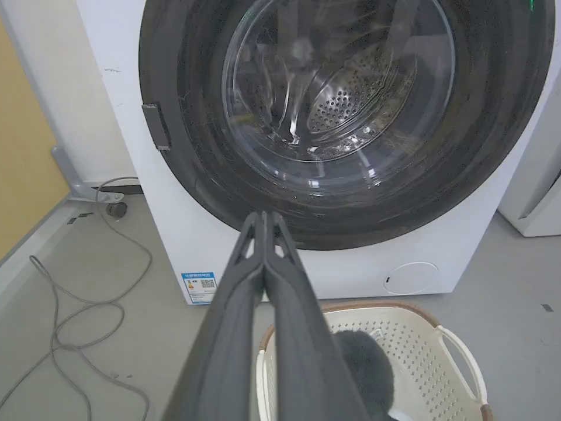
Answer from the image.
> how far the perforated steel drum near 337,111 from point 186,304
56.5 cm
> Please identify which of point 44,376 and point 446,121 is nearest the camera.
point 446,121
> How far does the perforated steel drum near 337,111 lie from the point of view of this shot?
43.9 cm
> Farther one, point 85,297 or point 378,89?
point 85,297
